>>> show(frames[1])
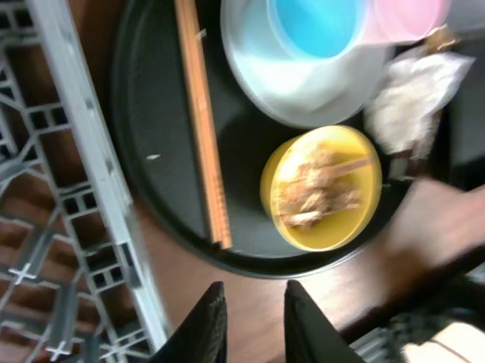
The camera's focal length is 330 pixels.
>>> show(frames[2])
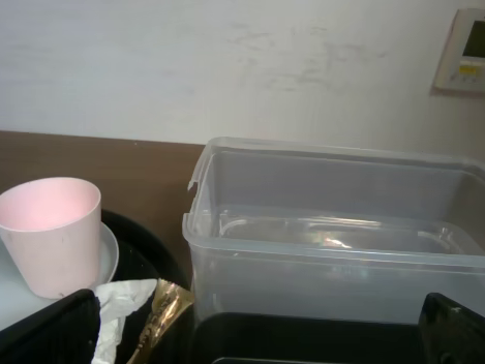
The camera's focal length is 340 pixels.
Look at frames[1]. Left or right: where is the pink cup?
right
